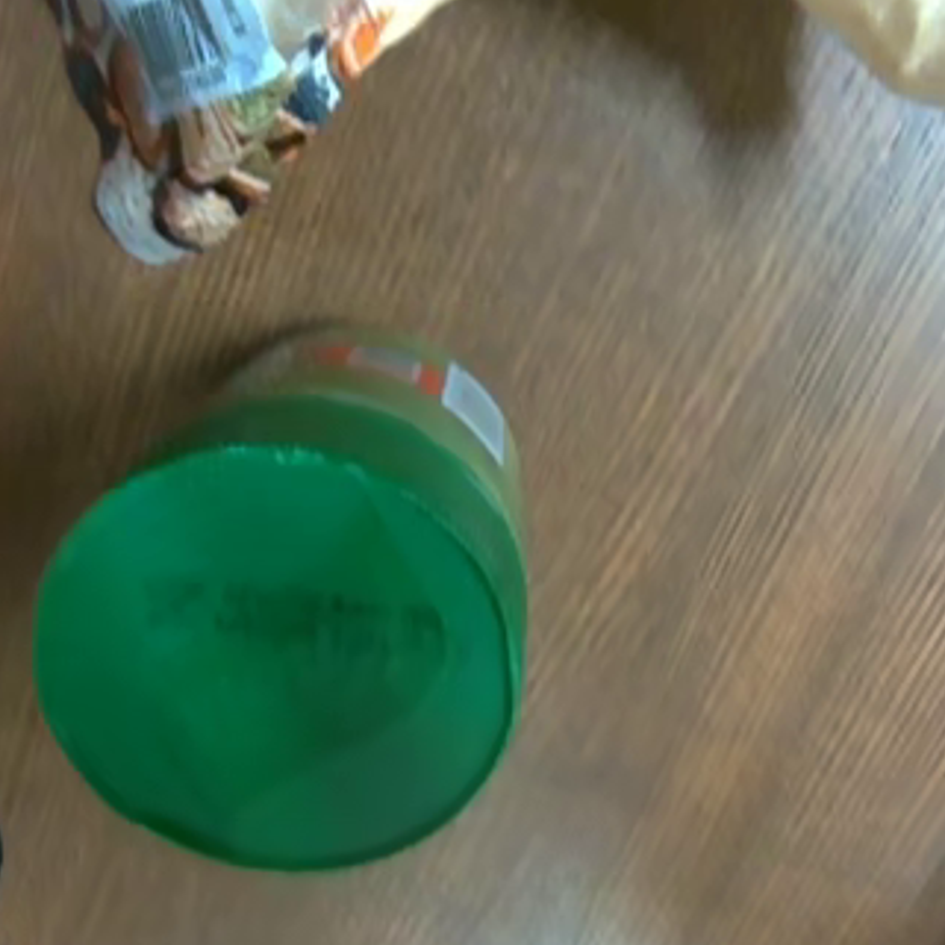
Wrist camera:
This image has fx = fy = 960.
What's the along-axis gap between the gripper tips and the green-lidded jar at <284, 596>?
Around 3.4 centimetres forward.
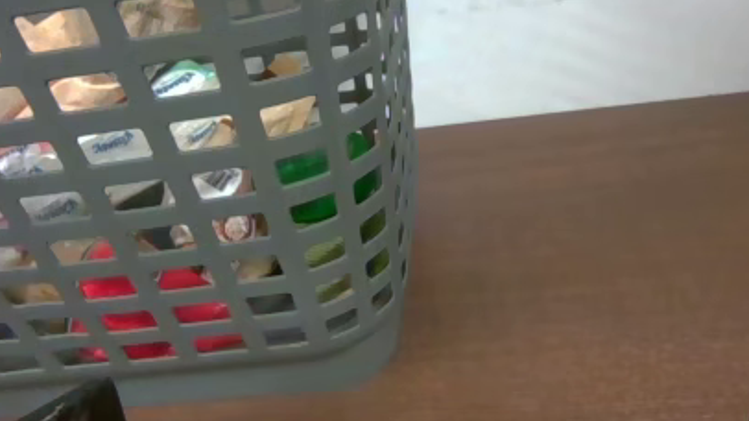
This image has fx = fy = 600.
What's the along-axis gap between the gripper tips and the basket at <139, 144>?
Around 14.8 centimetres forward.
